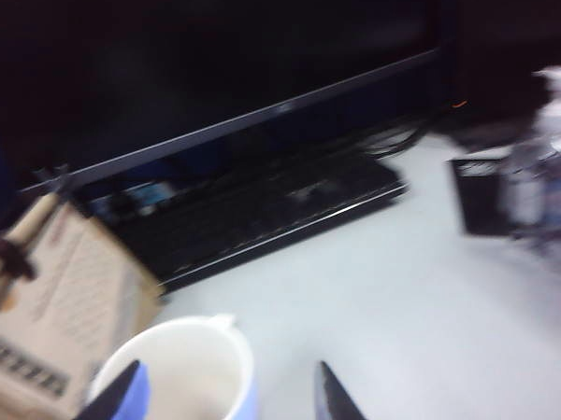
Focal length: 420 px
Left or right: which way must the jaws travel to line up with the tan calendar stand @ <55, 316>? left
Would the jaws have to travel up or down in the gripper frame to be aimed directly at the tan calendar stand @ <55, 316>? down
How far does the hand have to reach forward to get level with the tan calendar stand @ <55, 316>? 159 millimeters
